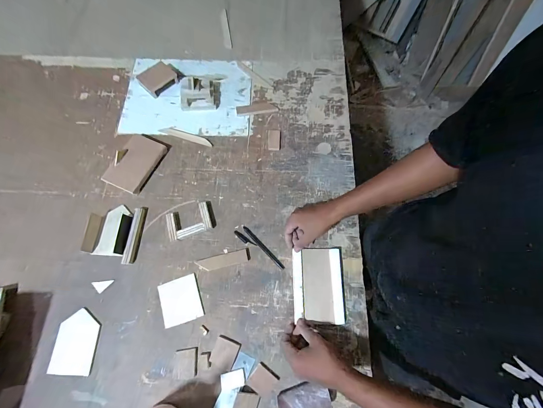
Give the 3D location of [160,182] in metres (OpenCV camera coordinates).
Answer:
(-0.288, -0.057, 0.647)

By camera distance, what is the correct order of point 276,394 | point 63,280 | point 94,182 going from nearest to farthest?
point 276,394, point 63,280, point 94,182

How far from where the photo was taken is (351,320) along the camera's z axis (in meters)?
0.54

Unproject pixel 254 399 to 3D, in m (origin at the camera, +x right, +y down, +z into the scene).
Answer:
(-0.033, 0.385, 0.493)

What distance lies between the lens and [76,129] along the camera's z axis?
0.69 meters

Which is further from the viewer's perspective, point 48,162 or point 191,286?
point 48,162

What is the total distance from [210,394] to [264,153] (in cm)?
55.4

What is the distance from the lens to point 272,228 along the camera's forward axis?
0.61 m

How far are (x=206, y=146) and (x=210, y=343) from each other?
477 millimetres

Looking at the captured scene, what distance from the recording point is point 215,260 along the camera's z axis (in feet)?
1.91

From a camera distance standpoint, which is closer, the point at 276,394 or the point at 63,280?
the point at 276,394

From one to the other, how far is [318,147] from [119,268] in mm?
571

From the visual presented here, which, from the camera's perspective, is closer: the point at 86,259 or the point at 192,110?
the point at 86,259

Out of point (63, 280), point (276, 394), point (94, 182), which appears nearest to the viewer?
point (276, 394)

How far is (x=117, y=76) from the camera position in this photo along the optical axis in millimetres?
751

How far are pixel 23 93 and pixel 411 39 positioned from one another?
2.10 m

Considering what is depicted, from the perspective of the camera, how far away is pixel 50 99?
714 mm

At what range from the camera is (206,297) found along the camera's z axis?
1.828 ft

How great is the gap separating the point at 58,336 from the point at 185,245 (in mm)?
314

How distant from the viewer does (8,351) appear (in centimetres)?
51.5

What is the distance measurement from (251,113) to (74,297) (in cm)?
61.9

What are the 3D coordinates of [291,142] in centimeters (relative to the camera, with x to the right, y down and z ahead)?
(5.3, -16.6, 68.4)

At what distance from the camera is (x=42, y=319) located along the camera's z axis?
54.2cm
